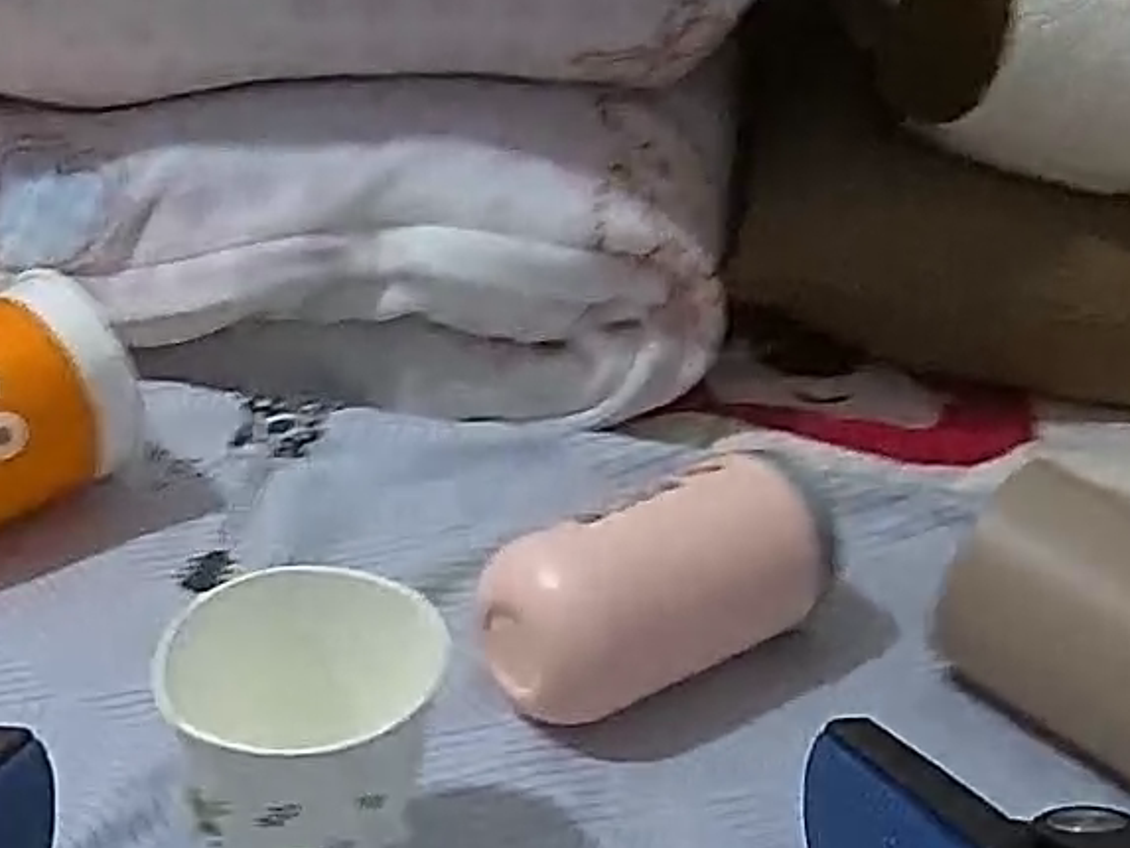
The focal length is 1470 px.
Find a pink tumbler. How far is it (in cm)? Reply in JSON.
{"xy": [600, 612], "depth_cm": 41.1}
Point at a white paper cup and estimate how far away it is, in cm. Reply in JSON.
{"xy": [294, 683], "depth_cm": 35.9}
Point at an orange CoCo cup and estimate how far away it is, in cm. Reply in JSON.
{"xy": [8, 407], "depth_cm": 47.1}
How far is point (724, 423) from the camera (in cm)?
60.7
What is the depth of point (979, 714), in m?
0.44
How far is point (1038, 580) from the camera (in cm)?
41.1
